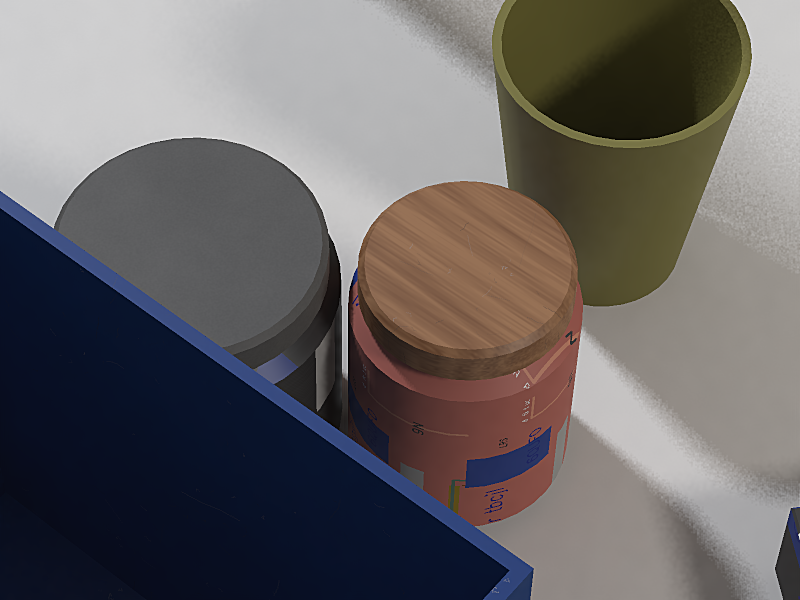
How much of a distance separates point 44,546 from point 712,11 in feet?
0.883

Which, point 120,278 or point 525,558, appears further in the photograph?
point 525,558

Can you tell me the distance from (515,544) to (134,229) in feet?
0.520

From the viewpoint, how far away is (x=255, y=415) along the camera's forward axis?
0.667 meters

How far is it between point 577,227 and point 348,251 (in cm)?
9.2

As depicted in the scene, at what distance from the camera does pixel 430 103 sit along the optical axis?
93.1 centimetres

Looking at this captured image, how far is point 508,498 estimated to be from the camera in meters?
0.816

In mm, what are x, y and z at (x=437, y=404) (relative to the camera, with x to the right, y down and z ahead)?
(11, 31, 769)

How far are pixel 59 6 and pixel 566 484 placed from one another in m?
0.268

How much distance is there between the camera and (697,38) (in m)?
0.846

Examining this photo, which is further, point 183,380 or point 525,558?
point 525,558

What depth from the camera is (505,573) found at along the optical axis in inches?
24.82

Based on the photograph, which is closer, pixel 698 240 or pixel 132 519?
pixel 132 519

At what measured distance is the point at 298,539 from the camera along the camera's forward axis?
2.299 feet

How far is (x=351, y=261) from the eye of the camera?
891 mm

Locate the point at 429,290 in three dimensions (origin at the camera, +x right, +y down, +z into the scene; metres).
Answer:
(0.009, -0.003, 0.764)

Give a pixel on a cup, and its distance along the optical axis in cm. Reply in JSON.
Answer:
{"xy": [618, 96], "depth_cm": 88.1}

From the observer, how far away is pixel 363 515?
66.3 cm
